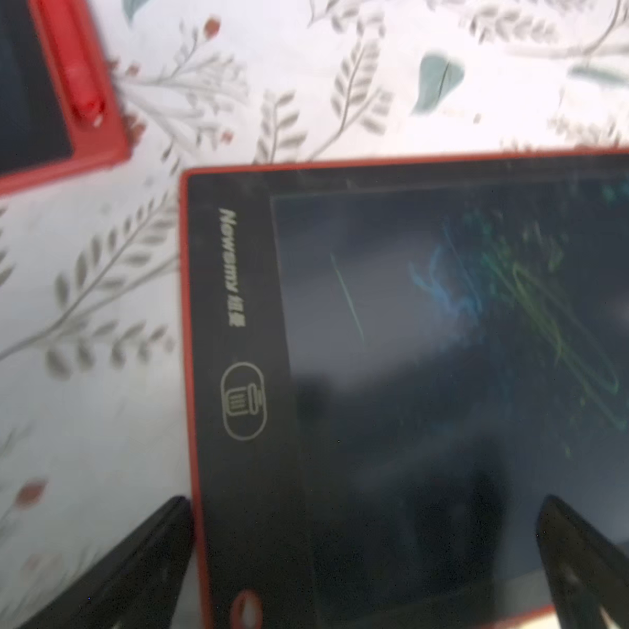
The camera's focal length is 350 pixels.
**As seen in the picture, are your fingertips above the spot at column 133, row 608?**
yes

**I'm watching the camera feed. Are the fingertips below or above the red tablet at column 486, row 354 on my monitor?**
below

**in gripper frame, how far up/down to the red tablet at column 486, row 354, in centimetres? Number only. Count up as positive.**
2.2

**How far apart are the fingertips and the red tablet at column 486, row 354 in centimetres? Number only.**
6.1

